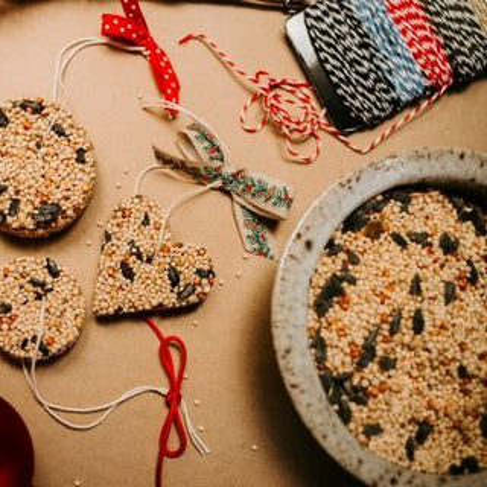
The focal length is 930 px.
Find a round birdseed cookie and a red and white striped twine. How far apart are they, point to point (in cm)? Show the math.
Round birdseed cookie: at (28, 168), depth ≈ 49.2 cm
Red and white striped twine: at (297, 108), depth ≈ 52.2 cm
Offset in the image plane ≈ 15.2 cm
Depth offset = 52.2 - 49.2 = 3.0 cm
Total distance = √(offset in the image plane² + depth offset²) = √(15.2² + 3.0²) = 15.5 cm
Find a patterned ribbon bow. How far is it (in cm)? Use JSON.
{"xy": [233, 181], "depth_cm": 50.3}
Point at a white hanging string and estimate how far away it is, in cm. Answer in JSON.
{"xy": [102, 407], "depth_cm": 49.2}
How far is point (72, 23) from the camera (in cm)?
52.4
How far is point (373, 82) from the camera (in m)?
0.515
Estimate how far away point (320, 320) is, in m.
0.453
